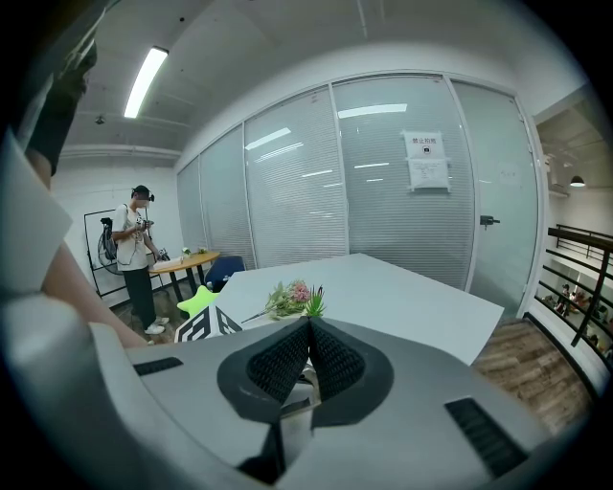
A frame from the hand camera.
Q: How far away from the viewer does the spot at pixel <237, 183> sit? Use centimetres. Use a full sentence.
A: The depth at the spot at pixel <237, 183> is 155.2 cm.
Q: How far away from the viewer does the spot at pixel <327, 266> sit? Use centimetres. Use a full sentence.
A: The depth at the spot at pixel <327, 266> is 92.4 cm.
Q: How far away from the viewer does the spot at pixel <277, 189> sit? Use centimetres. Use a full sentence.
A: The depth at the spot at pixel <277, 189> is 136.2 cm.
Q: How far away from the viewer does the spot at pixel <304, 160> sit? Use centimetres. Use a full sentence.
A: The depth at the spot at pixel <304, 160> is 119.4 cm.
Q: How far away from the viewer does the spot at pixel <376, 256> sit? Use centimetres. Use a full sentence.
A: The depth at the spot at pixel <376, 256> is 112.9 cm.
Q: How far away from the viewer does the spot at pixel <383, 196> sit? Use centimetres. Use a full sentence.
A: The depth at the spot at pixel <383, 196> is 101.5 cm.
